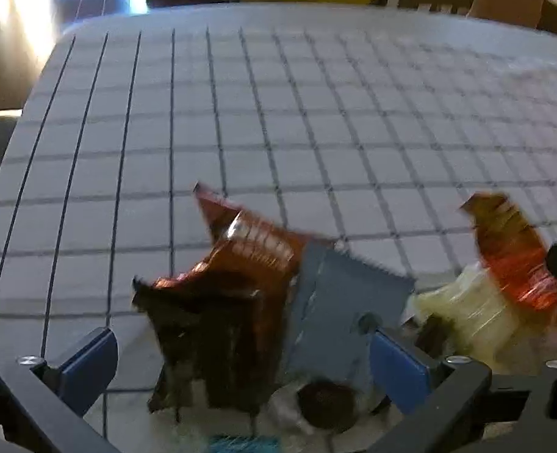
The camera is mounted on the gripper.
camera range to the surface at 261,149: 0.364 meters.
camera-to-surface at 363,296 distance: 0.232 meters.
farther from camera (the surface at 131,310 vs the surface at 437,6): The surface at 437,6.
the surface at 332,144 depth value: 0.378 meters.
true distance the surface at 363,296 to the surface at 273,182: 0.137 meters.
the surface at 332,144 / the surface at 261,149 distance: 0.061 meters.
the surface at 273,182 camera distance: 0.340 meters.
